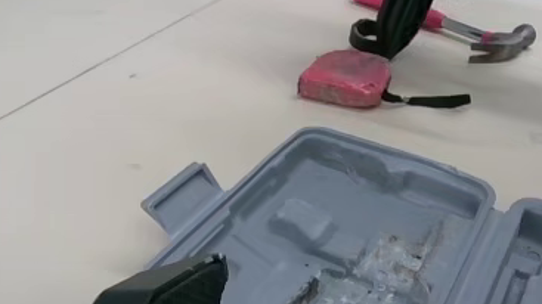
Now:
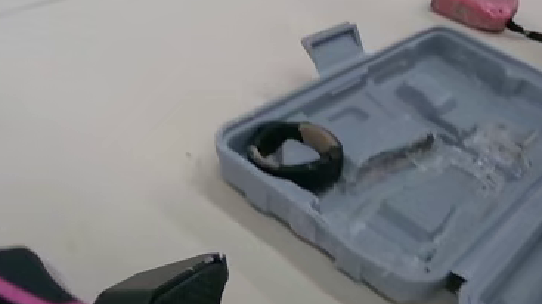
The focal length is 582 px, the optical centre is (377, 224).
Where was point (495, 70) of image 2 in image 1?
[376, 165]
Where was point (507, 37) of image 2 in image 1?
[385, 109]
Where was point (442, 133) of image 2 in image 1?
[327, 267]
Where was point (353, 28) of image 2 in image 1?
[203, 169]
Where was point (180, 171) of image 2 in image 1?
out of view
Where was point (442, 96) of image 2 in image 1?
[319, 224]
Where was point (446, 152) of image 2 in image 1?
[336, 289]
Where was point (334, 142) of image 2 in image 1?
out of view
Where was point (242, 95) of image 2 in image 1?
[90, 274]
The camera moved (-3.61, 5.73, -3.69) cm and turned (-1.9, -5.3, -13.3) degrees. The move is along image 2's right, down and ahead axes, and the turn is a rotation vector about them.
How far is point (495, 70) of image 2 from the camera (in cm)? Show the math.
Same point in image 1: (376, 165)
Lens distortion: small
Without the rotation = (376, 165) rotated by (1.9, 5.3, 13.3) degrees = (446, 153)
Shift in y = 153 − 70 = 83 px
Pixels from centre = 153 − 224 = -71 px
Depth = (focal length × move down − pixels from centre × move ahead) ÷ shift = (582 × 5.73 − (-71) × (-3.69)) ÷ 83 = (3334.86 − 261.99) ÷ 83 = 3072.87 ÷ 83 = 37.0 cm
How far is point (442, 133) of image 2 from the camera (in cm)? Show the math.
Same point in image 1: (327, 267)
Lens distortion: small
Without the rotation = (327, 267) rotated by (1.9, 5.3, 13.3) degrees = (374, 241)
Shift in y = 241 − 133 = 108 px
Pixels from centre = 241 − 224 = 17 px
Depth = (focal length × move down − pixels from centre × move ahead) ÷ shift = (582 × 5.73 − 17 × (-3.69)) ÷ 108 = (3334.86 − (-62.73)) ÷ 108 = 3397.59 ÷ 108 = 31.5 cm
